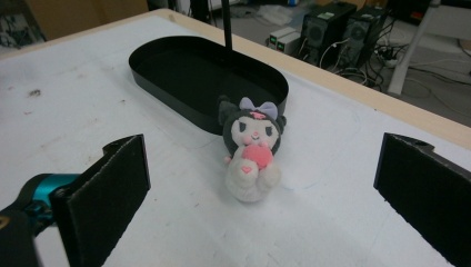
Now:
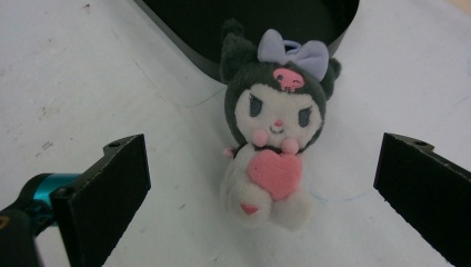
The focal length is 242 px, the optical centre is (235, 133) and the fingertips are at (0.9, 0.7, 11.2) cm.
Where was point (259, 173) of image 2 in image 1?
[249, 153]
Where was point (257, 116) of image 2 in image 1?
[243, 131]
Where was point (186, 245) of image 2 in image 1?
[201, 228]
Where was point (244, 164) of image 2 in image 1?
[240, 153]
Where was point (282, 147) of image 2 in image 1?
[259, 144]
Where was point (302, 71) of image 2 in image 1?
[264, 113]
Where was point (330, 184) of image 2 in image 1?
[293, 181]
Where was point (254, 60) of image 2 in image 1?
[238, 110]
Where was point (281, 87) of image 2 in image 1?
[254, 117]
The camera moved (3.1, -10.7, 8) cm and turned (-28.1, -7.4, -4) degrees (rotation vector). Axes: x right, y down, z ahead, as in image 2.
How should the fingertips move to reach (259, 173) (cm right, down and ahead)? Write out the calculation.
Match in image 1: (249, 153)
Lens distortion: small
Corrected for the turn = (249, 153) rotated by (28.1, 7.4, 4) degrees = (287, 30)
Shift in y = 30 - 173 = -143 px
Pixels from centre = 30 - 133 = -103 px
Depth = (focal length * move down - pixels from centre * move ahead) / shift = (242 * (-10.7) - (-103) * 8) / (-143) = (-2589.4 - (-824)) / (-143) = -1765.4 / (-143) = 12.3 cm
Right of the camera = (x - centre x) * depth / focal length = (259 - 235) * 12.3 / 242 = 1.2 cm
Down from the camera = (y - centre y) * depth / focal length = (173 - 133) * 12.3 / 242 = 2.0 cm
Offset = (right, down, depth) - fingertips = (1.2, 2.0, 12.3) - (0.9, 0.7, 11.2) = (0.3, 1.3, 1.1) cm
Between the fingers? maybe
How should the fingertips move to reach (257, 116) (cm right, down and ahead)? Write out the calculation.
Match in image 1: (243, 131)
Lens distortion: small
Corrected for the turn = (243, 131) rotated by (28.1, 7.4, 4) degrees = (283, 2)
Shift in y = 2 - 116 = -114 px
Pixels from centre = 2 - 133 = -131 px
Depth = (focal length * move down - pixels from centre * move ahead) / shift = (242 * (-10.7) - (-131) * 8) / (-114) = (-2589.4 - (-1048)) / (-114) = -1541.4 / (-114) = 13.5 cm
Right of the camera = (x - centre x) * depth / focal length = (257 - 235) * 13.5 / 242 = 1.2 cm
Down from the camera = (y - centre y) * depth / focal length = (116 - 133) * 13.5 / 242 = -0.9 cm
Offset = (right, down, depth) - fingertips = (1.2, -0.9, 13.5) - (0.9, 0.7, 11.2) = (0.3, -1.6, 2.3) cm
Between the fingers? no
